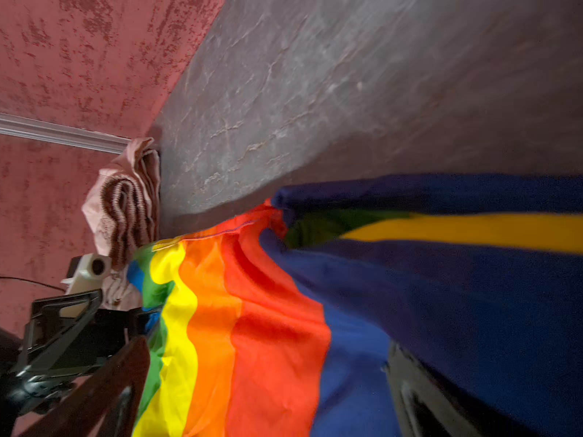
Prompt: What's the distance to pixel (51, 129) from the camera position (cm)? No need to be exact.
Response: 52cm

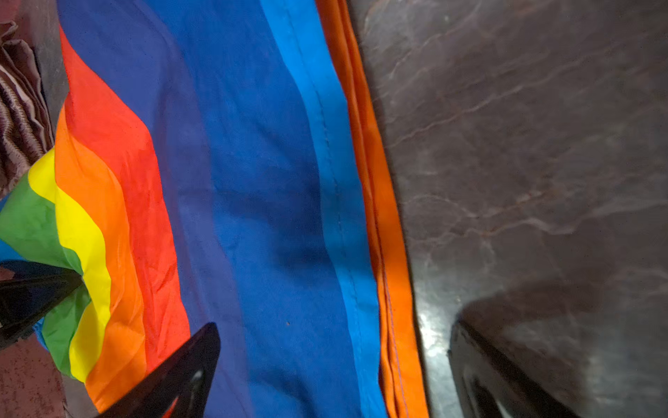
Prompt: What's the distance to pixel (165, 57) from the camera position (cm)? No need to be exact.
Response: 13cm

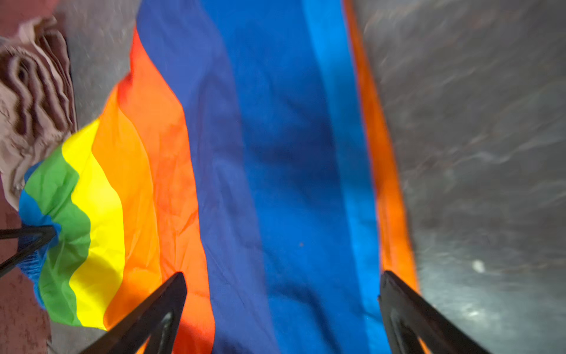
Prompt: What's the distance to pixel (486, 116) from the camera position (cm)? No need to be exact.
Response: 10cm

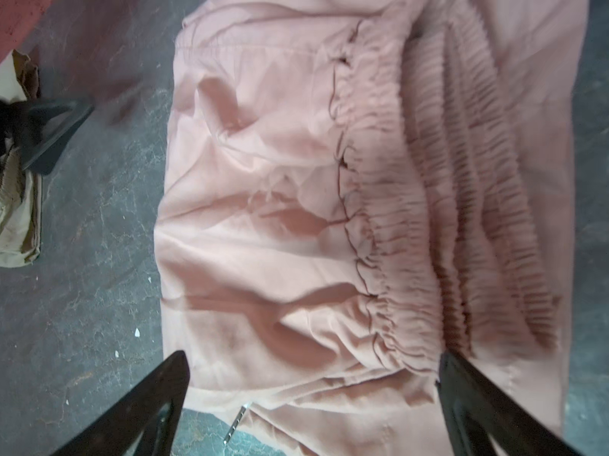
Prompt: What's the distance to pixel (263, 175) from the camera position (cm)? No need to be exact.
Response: 17cm

